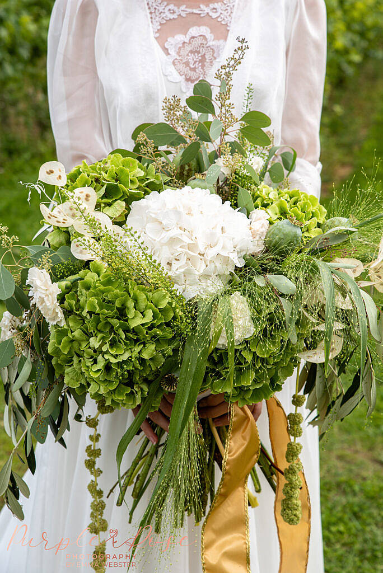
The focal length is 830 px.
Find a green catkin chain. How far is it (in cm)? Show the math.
Pixel: (293, 464)
Edge pixels: (290, 524), (298, 366)
Size in pixels = sqrt((298 - 290)^2 + (524 - 366)^2) = 158 px
Physical size ≈ 22.7 cm
Distance from the camera = focal length * physical size / size in pixels = 830 * 22.7 / 158 = 119.2 cm
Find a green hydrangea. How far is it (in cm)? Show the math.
Pixel: (112, 337)
Edge pixels: (109, 404), (113, 275)
Size in pixels = sqrt((113 - 109)^2 + (404 - 275)^2) = 129 px
Physical size ≈ 15.9 cm
Distance from the camera = focal length * physical size / size in pixels = 830 * 15.9 / 129 = 102.3 cm
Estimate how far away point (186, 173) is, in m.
1.178
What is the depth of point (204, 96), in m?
1.152
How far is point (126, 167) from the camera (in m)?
1.125
